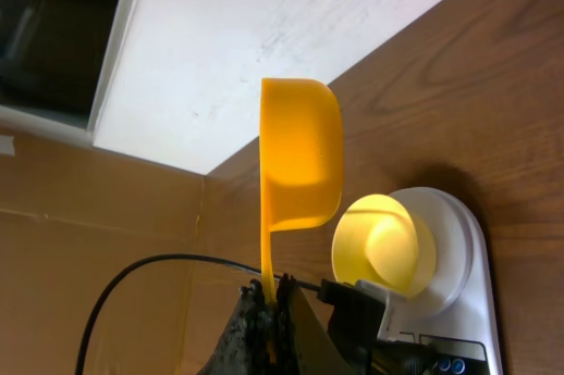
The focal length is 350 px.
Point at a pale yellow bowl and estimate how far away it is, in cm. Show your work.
Location: (382, 249)
Edges: (336, 232), (434, 255)
Size in the image = sqrt((434 - 336)^2 + (255 - 232)^2) = 101 px
Physical size ≈ 11.4 cm
Distance from the camera = focal length * physical size / size in the image = 350 * 11.4 / 101 = 39.5 cm
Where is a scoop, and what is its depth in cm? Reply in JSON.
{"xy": [301, 112], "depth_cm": 11.4}
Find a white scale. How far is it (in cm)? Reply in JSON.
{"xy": [445, 319], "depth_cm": 34.3}
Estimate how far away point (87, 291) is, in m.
0.897
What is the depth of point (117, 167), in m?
1.019
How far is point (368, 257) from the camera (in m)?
0.418
